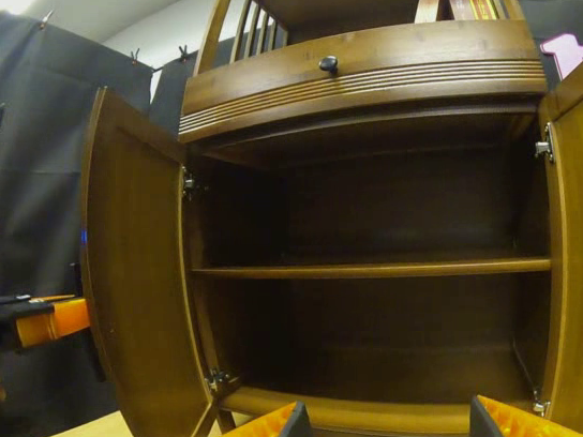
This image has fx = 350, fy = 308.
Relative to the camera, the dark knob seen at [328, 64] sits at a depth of 45 cm.
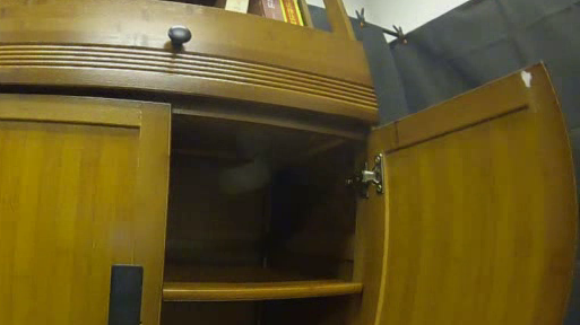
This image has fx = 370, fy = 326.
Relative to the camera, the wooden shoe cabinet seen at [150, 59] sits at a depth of 38 cm.
